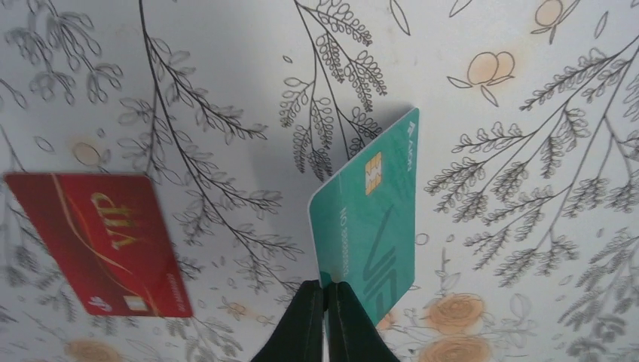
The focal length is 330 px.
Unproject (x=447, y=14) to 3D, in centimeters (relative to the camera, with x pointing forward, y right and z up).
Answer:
(8.8, 3.5, 4.5)

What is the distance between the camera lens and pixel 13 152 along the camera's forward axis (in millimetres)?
113

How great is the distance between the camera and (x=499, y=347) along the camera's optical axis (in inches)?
7.02

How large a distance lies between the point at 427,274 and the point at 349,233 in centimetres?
7.2

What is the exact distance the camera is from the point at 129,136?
0.109 metres

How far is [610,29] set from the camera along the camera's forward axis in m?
0.090

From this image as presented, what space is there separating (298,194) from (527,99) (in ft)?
0.269

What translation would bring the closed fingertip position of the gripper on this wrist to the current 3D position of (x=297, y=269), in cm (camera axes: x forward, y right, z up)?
(5.0, -1.2, -0.5)

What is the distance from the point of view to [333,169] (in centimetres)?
11.6

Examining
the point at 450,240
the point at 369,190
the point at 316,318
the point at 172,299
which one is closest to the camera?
the point at 316,318

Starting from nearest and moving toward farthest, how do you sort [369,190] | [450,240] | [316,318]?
[316,318] → [369,190] → [450,240]

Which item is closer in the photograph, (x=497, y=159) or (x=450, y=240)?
(x=497, y=159)

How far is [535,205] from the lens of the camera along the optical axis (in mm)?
124

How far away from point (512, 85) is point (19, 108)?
0.512ft

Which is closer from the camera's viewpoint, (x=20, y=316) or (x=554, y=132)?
(x=554, y=132)

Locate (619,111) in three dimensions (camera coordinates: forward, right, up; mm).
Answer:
(103, 95, 22)

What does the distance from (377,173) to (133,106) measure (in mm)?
80

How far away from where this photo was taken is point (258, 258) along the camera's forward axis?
141mm

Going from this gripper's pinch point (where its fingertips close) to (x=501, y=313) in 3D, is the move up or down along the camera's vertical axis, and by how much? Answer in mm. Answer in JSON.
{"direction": "down", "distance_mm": 32}

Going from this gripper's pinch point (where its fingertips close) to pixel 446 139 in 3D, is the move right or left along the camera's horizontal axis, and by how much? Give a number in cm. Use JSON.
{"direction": "right", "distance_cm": 4.0}

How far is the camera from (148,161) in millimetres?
115

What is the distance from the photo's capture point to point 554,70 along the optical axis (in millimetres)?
96

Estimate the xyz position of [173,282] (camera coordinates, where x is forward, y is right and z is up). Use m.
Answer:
(0.149, -0.068, -0.047)

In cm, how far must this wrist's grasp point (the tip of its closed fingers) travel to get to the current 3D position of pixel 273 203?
4.4

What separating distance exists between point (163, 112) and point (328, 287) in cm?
7.5

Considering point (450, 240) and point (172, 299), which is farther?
point (172, 299)
